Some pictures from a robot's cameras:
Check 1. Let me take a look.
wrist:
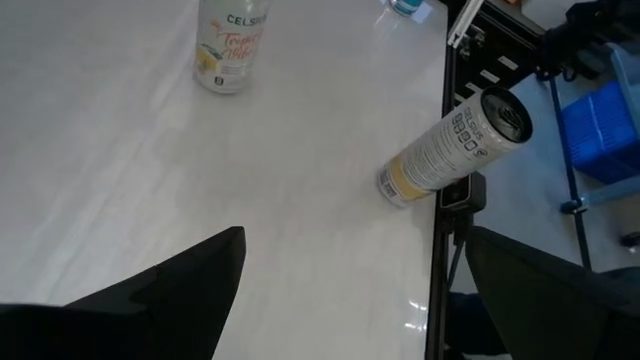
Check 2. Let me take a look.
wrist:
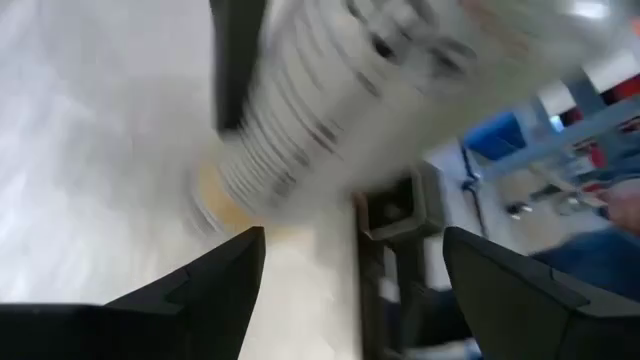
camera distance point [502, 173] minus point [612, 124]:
432 millimeters
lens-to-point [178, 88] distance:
185 millimeters
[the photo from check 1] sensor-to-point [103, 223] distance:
255 millimeters
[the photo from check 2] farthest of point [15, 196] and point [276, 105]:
point [15, 196]
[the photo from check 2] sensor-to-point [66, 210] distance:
130 millimeters
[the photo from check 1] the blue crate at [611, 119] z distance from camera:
2009 millimeters
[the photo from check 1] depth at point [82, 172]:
262 millimeters
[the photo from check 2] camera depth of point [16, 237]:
118 millimeters
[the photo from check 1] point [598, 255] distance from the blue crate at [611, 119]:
866 millimeters
